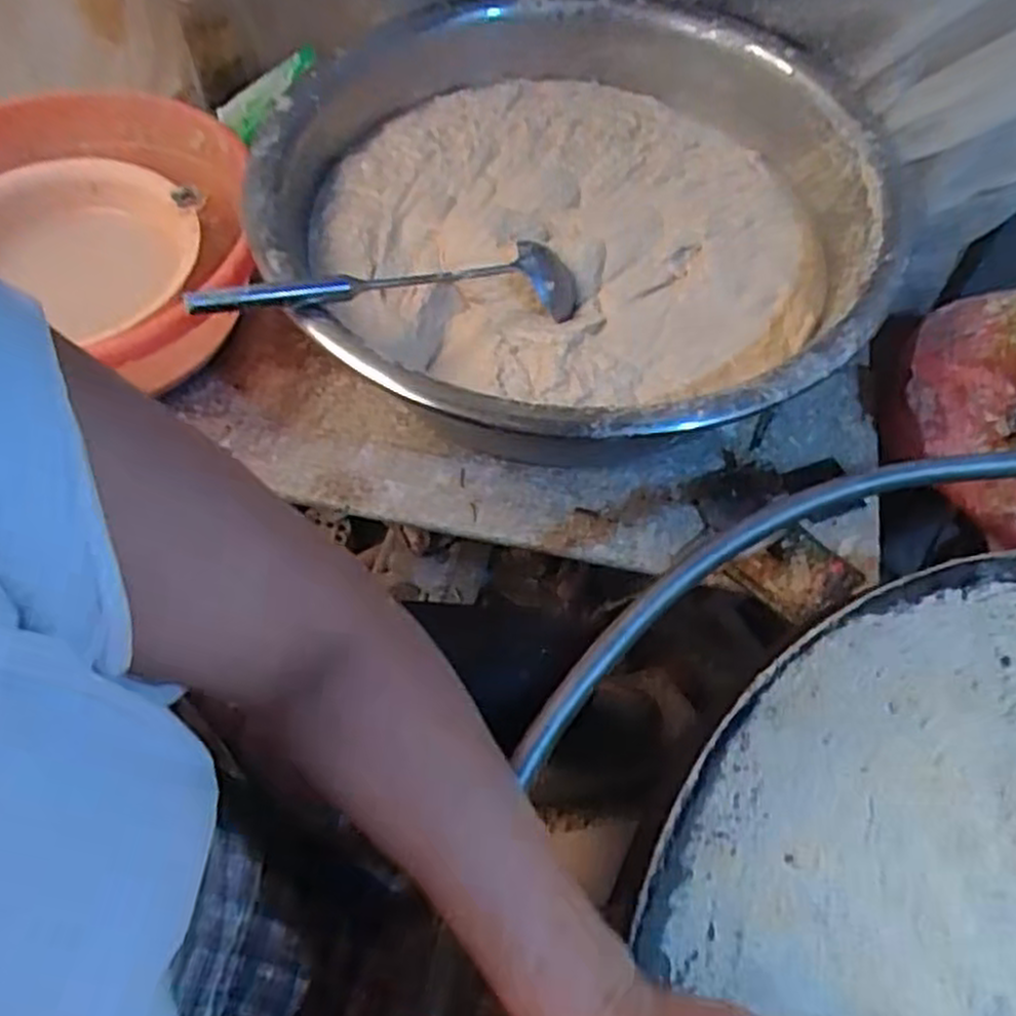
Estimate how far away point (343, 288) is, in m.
0.686
